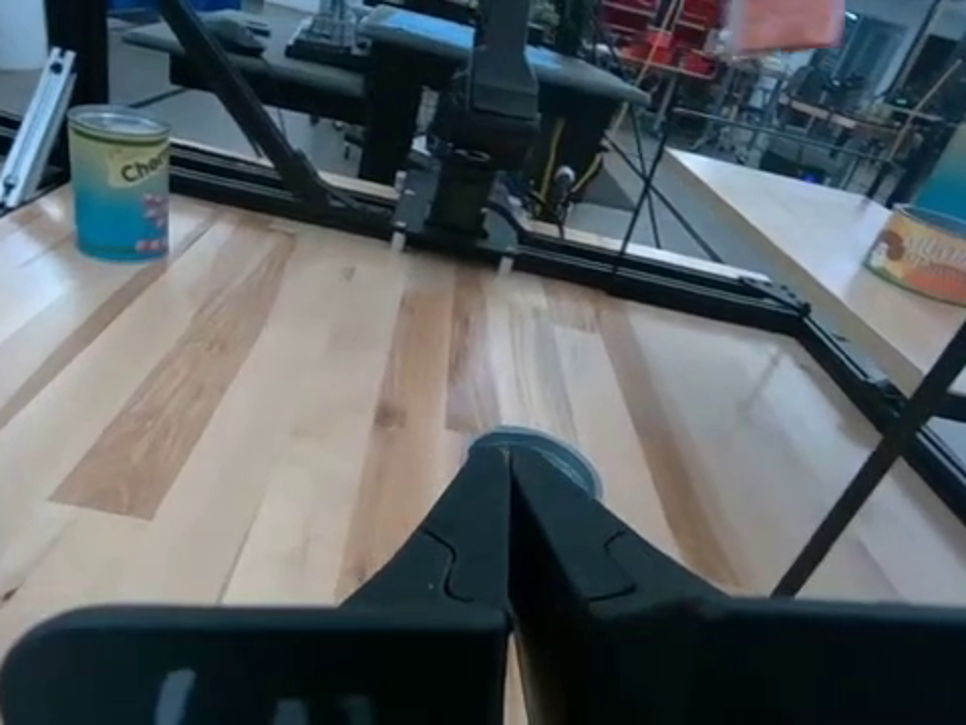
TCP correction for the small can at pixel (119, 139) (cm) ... left 22.9 / up 4.4
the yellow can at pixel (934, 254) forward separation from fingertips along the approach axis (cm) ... 24.0
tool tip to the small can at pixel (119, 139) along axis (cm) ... 37.4
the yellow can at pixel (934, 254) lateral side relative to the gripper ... right
